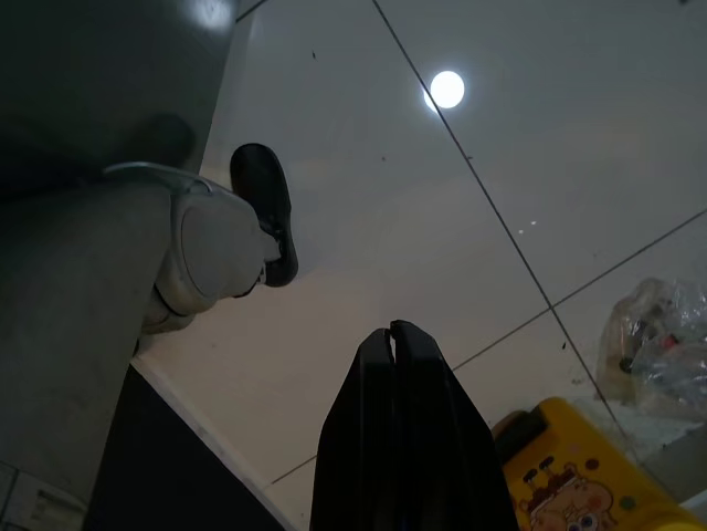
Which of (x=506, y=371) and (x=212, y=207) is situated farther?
(x=506, y=371)

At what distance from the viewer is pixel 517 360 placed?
68.5 cm

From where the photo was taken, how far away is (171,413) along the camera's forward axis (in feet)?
2.267

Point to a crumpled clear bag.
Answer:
(657, 349)

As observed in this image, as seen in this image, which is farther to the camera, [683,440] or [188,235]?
[683,440]

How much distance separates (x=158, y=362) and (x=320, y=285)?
27.0cm

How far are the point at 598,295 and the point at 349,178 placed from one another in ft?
1.326

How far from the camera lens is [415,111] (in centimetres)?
59.2

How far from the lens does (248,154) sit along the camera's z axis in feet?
1.900

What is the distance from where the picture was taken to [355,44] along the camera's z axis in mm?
568

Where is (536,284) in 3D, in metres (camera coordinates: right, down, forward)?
(0.268, 0.036, 0.658)

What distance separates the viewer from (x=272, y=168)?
58.4 centimetres

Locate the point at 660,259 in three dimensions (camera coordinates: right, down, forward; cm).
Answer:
(44.1, -0.1, 64.2)

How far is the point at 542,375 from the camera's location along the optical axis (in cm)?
69.1

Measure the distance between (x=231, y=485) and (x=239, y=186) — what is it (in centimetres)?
48.5

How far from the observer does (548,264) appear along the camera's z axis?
0.650m

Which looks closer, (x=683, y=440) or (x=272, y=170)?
(x=272, y=170)

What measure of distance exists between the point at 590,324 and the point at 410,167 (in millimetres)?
361
